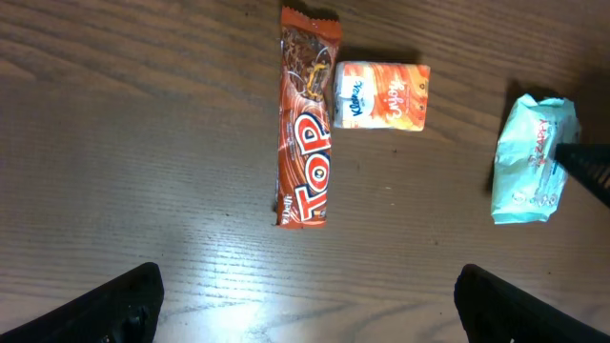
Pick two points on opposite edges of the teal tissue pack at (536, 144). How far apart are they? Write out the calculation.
Real size: about 12.4 cm
Edge pixels: (523, 222), (545, 99)
Size in pixels = sqrt((545 - 523)^2 + (222 - 99)^2) = 125 px
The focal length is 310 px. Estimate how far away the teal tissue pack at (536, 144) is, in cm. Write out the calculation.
Depth = focal length * real size / size in pixels = 310 * 12.4 / 125 = 30.8 cm
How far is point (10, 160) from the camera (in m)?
0.231
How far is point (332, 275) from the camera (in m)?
0.310
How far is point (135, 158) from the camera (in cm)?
24.8
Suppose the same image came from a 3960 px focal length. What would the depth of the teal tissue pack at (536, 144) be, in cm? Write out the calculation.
Depth = focal length * real size / size in pixels = 3960 * 12.4 / 125 = 392.8 cm
